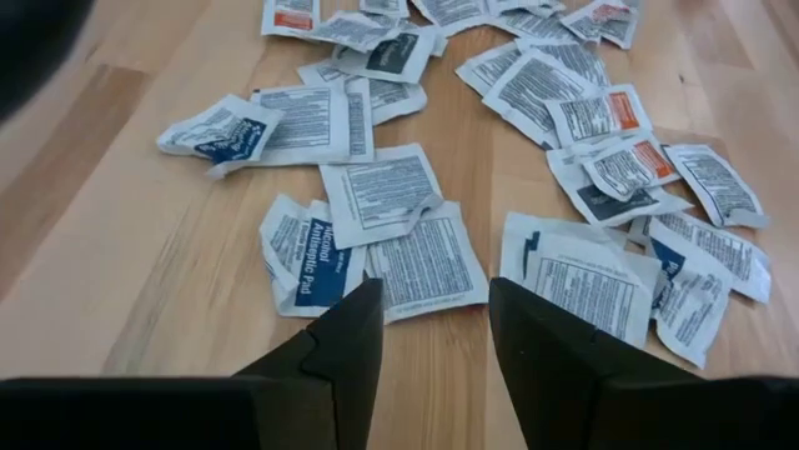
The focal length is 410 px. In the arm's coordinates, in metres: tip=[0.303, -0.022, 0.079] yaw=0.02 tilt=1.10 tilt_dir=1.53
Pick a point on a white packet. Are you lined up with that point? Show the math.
White packet: pixel (383, 191)
Where the gripper would land if lowered straight down: (417, 370)
Offset right in the picture ~ -0.015 m
Offset up in the picture ~ 0.072 m
Picture right, in the arm's axes = (cos(yaw), sin(yaw)) = (cos(0.02), sin(0.02)) = (1.000, 0.020)
Picture up, in the arm's axes = (-sin(yaw), cos(yaw)) = (-0.020, 1.000)
Move = offset right * picture right + offset up * picture up = -0.015 * (1.000, 0.020) + 0.072 * (-0.020, 1.000) = (-0.016, 0.072) m
New position = tip + move = (0.303, -0.022) + (-0.016, 0.072) = (0.287, 0.050) m
Distance to move = sqrt((-0.016)**2 + 0.072**2) = 0.074 m
Lined up (within 0.02 m)? 0.074 >= 0.02, so no
